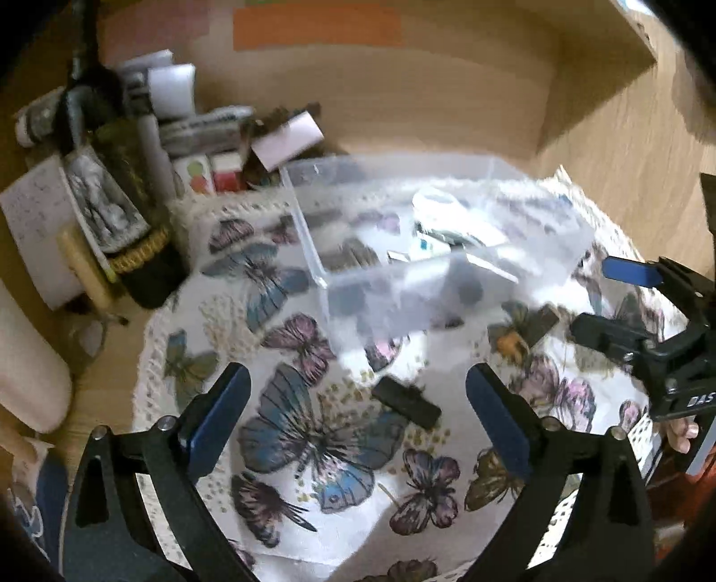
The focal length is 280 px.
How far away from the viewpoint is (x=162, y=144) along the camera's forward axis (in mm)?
166

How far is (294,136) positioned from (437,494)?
32.4cm

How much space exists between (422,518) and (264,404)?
0.370 ft

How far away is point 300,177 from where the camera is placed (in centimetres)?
23.5

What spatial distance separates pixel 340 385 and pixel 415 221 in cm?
19.9

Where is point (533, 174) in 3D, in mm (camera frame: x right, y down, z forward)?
(355, -231, 439)

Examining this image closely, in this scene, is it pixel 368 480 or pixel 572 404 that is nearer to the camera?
pixel 368 480

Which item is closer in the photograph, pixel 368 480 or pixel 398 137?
pixel 368 480

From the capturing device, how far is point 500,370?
0.560 ft

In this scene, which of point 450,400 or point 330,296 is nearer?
point 330,296

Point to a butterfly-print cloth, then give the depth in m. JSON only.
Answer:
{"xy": [313, 447], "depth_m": 0.134}

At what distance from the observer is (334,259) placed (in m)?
0.243

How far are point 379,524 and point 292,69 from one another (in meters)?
0.424

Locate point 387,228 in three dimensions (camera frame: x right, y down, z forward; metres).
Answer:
(0.030, -0.063, 0.282)

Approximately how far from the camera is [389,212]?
11.99 inches

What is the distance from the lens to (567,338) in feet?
0.617

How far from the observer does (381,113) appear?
0.320 m

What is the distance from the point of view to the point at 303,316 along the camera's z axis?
195 mm

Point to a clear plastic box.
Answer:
(313,250)
